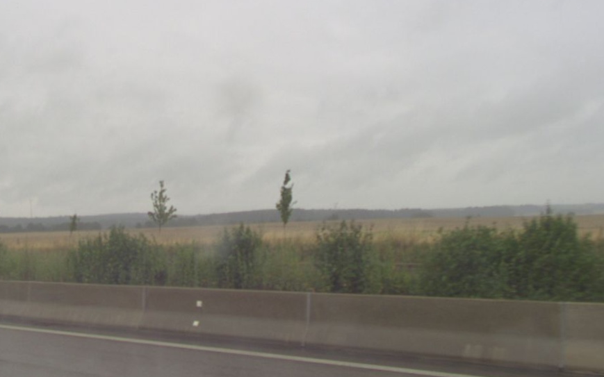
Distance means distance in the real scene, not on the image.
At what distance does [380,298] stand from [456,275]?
1.10m

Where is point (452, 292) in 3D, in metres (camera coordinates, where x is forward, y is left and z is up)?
(10.41, -2.06, -1.45)

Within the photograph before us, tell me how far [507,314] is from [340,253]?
114 inches

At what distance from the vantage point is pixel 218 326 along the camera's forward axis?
11774mm

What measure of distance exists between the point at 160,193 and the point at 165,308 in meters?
33.2

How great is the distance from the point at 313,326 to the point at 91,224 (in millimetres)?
6677

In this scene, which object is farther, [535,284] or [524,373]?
[535,284]

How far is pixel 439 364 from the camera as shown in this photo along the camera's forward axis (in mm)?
9848

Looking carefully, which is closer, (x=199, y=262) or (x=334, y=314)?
(x=334, y=314)

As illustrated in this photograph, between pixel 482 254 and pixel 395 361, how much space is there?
74.8 inches

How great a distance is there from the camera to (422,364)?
32.8 feet

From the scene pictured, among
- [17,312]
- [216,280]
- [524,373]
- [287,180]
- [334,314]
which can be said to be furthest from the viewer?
[287,180]

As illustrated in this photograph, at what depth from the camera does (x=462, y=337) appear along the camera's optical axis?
9896 millimetres

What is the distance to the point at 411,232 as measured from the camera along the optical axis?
34.2 metres

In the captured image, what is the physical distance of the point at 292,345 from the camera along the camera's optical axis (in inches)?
432

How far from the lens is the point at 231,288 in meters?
12.1

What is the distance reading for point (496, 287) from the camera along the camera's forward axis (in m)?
10.3

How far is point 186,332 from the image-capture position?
12.0 m

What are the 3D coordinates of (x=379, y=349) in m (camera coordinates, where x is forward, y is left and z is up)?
(10.22, -1.07, -2.23)

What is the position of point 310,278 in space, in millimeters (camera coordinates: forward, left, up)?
(11584, -119, -1424)

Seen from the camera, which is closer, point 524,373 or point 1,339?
point 524,373

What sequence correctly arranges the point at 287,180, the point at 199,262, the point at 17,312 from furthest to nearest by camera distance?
the point at 287,180, the point at 17,312, the point at 199,262

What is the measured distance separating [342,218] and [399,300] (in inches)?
78.3
